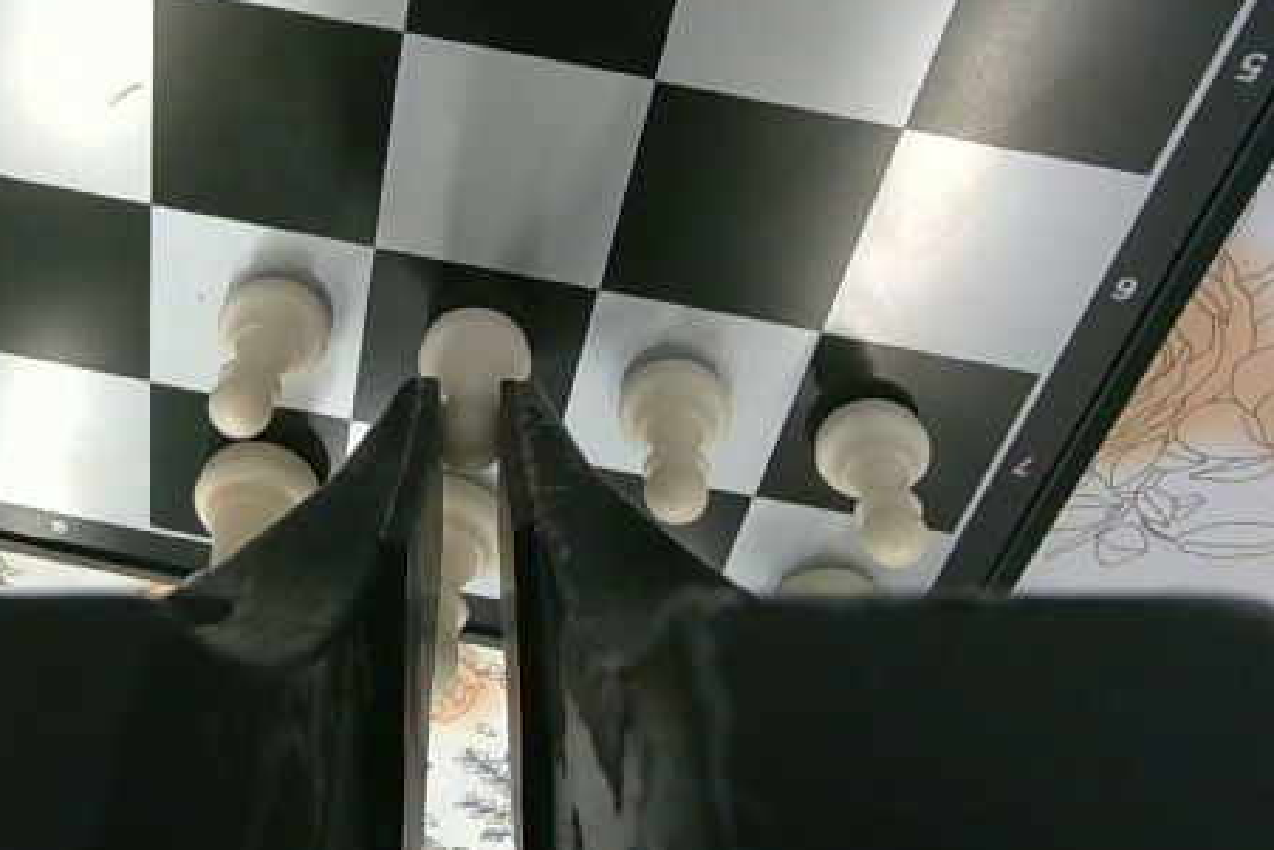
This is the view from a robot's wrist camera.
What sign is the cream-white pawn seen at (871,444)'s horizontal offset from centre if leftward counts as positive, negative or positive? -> negative
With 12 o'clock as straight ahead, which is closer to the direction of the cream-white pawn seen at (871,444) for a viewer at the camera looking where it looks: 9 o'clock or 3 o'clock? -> 3 o'clock
